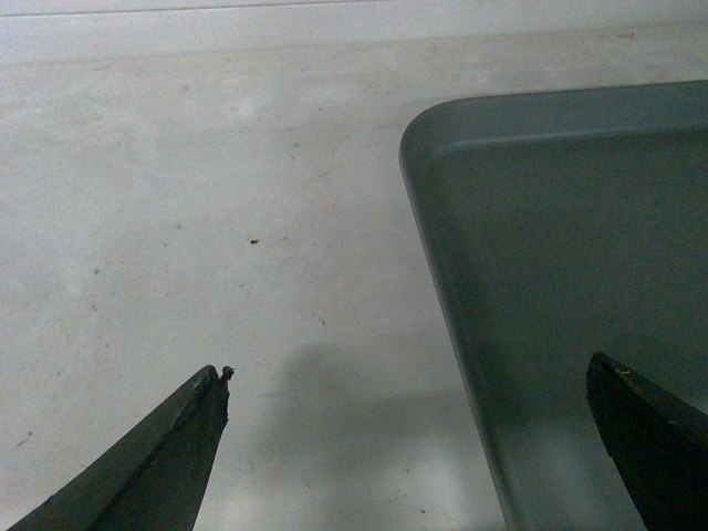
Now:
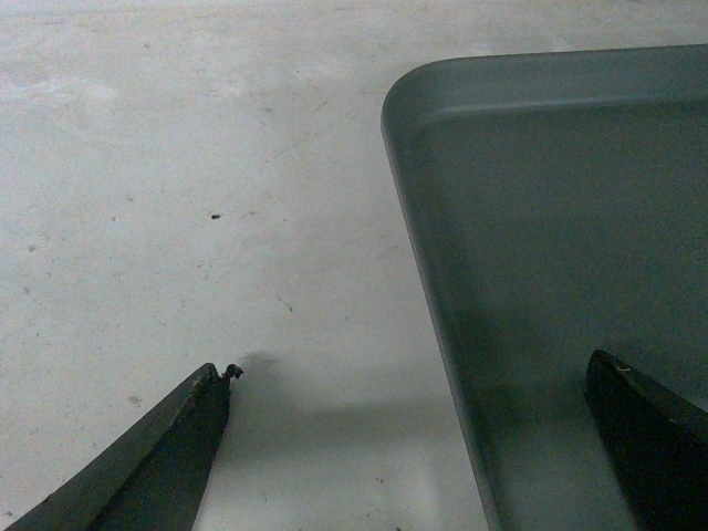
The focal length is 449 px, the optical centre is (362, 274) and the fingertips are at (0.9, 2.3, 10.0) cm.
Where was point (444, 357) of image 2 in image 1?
[459, 361]
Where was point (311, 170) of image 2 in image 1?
[336, 199]
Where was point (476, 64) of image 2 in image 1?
[483, 103]
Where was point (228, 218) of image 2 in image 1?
[265, 243]
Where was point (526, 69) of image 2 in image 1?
[528, 106]
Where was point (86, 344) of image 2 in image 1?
[148, 355]
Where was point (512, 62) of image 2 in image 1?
[516, 101]
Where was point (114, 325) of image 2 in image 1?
[171, 338]
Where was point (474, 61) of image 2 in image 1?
[481, 101]
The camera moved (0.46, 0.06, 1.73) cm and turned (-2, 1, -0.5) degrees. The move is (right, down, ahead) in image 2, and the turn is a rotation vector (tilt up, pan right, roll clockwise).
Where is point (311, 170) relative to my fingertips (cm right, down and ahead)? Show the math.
In image 1: (336, 199)
Lens distortion: small
Without the rotation = (336, 199) rotated by (2, -1, 0.5) degrees = (329, 182)
Parallax in x = 329 - 311 = 18 px
Pixels from centre = 329 - 362 = -33 px
Depth = (focal length * move right - pixels from centre * move ahead) / parallax = (449 * 0.46 - (-33) * 1.73) / 18 = (206.54 - (-57.09)) / 18 = 263.63 / 18 = 14.6 cm
Right of the camera = (x - centre x) * depth / focal length = (311 - 362) * 14.6 / 449 = -1.7 cm
Down from the camera = (y - centre y) * depth / focal length = (170 - 274) * 14.6 / 449 = -3.4 cm
From the fingertips = (right, down, depth) - fingertips = (-1.7, -3.4, 14.6) - (0.9, 2.3, 10.0) = (-2.6, -5.7, 4.6) cm
Between the fingers? no
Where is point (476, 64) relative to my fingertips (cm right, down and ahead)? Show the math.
In image 1: (483, 103)
Lens distortion: small
Without the rotation = (483, 103) rotated by (2, -1, 0.5) degrees = (478, 87)
Parallax in y = 87 - 64 = 23 px
Pixels from centre = 87 - 274 = -187 px
Depth = (focal length * move down - pixels from centre * move ahead) / parallax = (449 * 0.06 - (-187) * 1.73) / 23 = (26.94 - (-323.51)) / 23 = 350.45 / 23 = 15.2 cm
Right of the camera = (x - centre x) * depth / focal length = (476 - 362) * 15.2 / 449 = 3.9 cm
Down from the camera = (y - centre y) * depth / focal length = (64 - 274) * 15.2 / 449 = -7.1 cm
From the fingertips = (right, down, depth) - fingertips = (3.9, -7.1, 15.2) - (0.9, 2.3, 10.0) = (3.0, -9.4, 5.2) cm
Between the fingers? no
